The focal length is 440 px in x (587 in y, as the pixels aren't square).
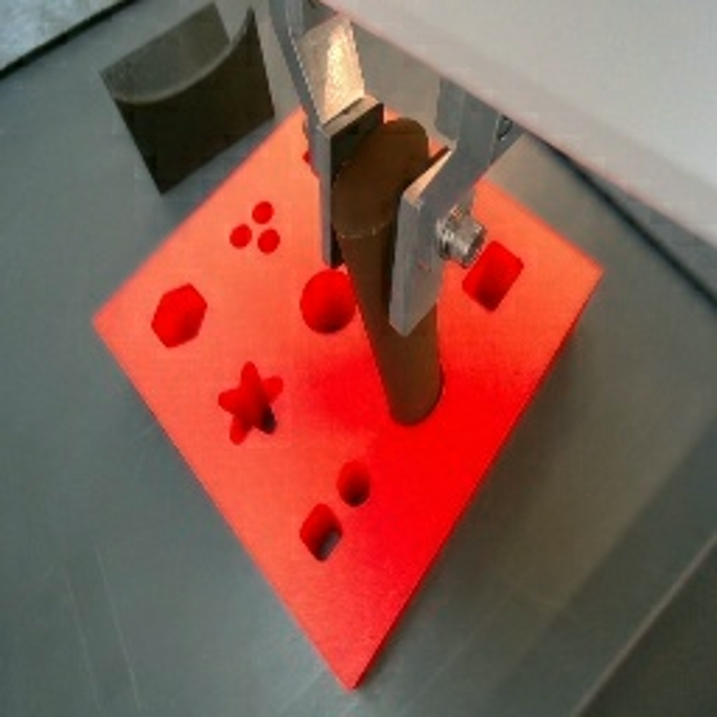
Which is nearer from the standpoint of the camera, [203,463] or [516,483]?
[203,463]

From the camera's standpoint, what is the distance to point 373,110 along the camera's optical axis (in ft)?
0.434

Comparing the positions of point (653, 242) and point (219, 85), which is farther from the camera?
point (219, 85)

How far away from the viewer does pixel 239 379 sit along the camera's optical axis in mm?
258

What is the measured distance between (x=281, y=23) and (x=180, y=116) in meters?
0.283

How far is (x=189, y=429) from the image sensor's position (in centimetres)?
24.9

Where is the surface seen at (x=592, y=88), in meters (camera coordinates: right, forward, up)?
(0.035, 0.063, 0.030)

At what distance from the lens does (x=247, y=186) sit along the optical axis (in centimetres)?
31.1

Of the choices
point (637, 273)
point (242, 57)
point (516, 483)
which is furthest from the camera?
point (242, 57)

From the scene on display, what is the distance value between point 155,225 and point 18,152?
0.578ft

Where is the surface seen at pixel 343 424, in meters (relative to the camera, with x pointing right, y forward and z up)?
(-0.004, 0.243, -0.026)

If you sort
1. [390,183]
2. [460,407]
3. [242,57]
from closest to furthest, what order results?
[390,183] → [460,407] → [242,57]

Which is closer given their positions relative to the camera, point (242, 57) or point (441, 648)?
point (441, 648)

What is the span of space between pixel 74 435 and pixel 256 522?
6.73 inches

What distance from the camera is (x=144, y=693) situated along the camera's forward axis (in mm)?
249

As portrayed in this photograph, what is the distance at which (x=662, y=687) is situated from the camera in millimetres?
207

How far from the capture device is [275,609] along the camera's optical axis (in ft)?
0.849

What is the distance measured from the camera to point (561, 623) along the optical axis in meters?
0.243

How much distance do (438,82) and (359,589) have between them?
34.5 cm

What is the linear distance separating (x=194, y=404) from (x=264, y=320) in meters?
0.056

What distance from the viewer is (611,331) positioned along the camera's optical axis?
0.302 m

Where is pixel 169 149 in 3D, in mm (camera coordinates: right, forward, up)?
(-153, 369, 134)

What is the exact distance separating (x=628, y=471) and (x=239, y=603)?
0.805ft
